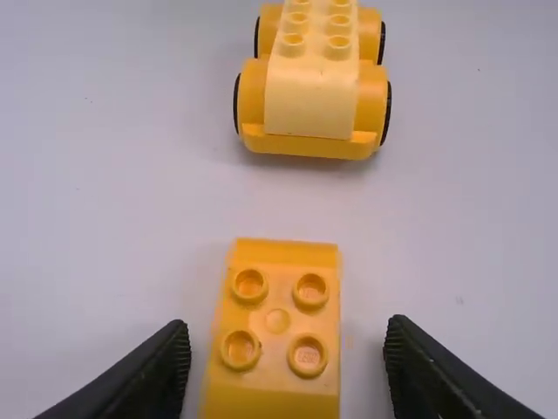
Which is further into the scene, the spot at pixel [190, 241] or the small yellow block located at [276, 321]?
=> The spot at pixel [190, 241]
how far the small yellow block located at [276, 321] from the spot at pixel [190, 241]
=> 0.053 m
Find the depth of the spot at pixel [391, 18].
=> 0.215 m
